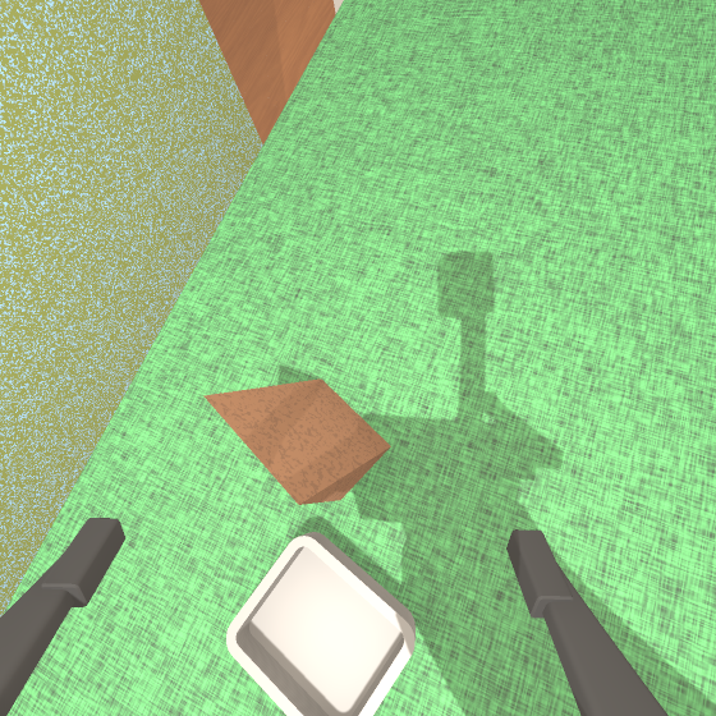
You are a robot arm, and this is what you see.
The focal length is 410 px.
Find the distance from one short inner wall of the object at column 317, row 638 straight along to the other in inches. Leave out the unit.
3.3
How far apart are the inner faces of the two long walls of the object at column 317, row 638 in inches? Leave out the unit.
2.8
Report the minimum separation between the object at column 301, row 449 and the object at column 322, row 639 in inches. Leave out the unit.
1.1
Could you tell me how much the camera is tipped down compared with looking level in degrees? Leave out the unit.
70
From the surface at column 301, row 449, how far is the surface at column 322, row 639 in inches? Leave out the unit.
5.4
